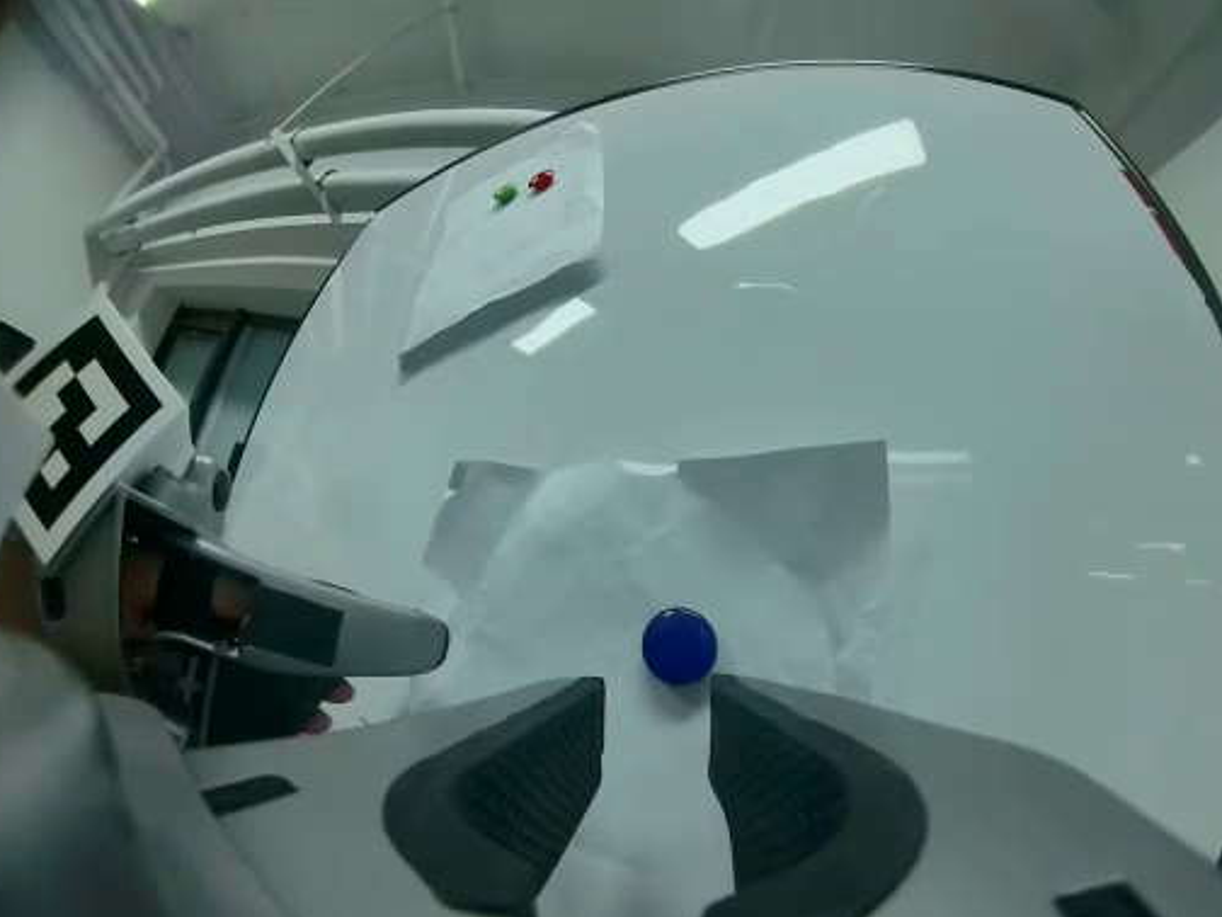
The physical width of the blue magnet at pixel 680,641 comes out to 0.028 m.
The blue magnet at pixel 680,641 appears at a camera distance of 0.132 m.
